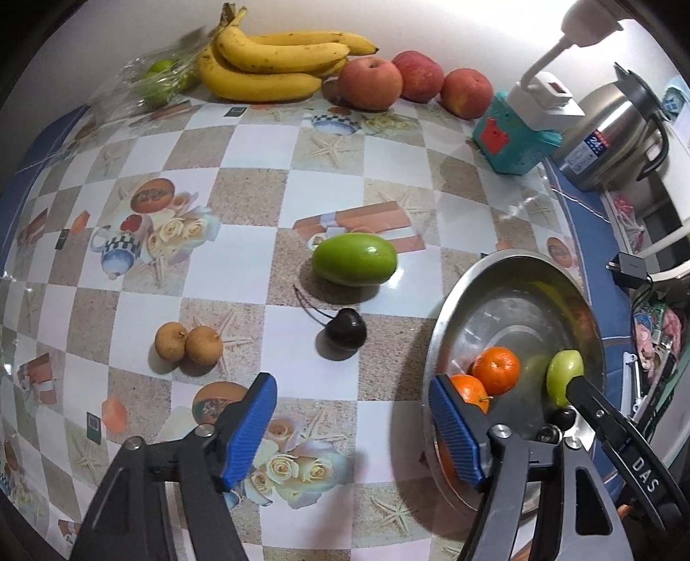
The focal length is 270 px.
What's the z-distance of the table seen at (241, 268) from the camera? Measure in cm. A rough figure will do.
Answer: 19 cm
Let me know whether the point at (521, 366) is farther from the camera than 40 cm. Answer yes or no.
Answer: no
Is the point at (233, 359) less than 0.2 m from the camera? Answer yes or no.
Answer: yes
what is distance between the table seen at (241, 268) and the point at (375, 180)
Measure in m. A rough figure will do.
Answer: 0.14 m
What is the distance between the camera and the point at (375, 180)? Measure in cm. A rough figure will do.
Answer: 23 cm
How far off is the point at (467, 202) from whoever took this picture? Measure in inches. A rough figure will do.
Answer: 9 in
